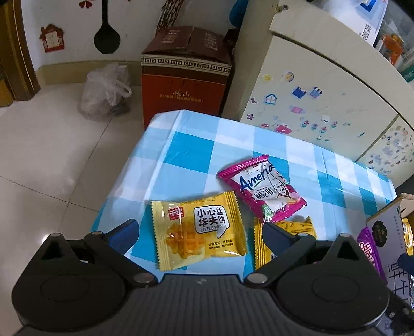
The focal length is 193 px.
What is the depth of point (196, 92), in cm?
42.7
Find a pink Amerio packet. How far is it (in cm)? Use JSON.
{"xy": [261, 190], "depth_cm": 19.7}
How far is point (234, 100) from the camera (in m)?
0.320
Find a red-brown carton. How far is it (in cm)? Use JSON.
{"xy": [185, 74], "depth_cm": 38.9}
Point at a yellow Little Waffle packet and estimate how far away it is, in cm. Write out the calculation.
Pixel: (197, 233)
Edge pixels: (154, 236), (243, 225)
Apparent span = sqrt((243 - 154)**2 + (236 - 225)**2) = 90 px
True span ~ 8.4 cm
Distance from the camera = focal length * true span / apparent span = 193 * 8.4 / 90 = 18.0 cm
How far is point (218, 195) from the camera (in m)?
0.192
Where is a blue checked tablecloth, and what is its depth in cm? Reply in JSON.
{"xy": [191, 149], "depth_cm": 23.4}
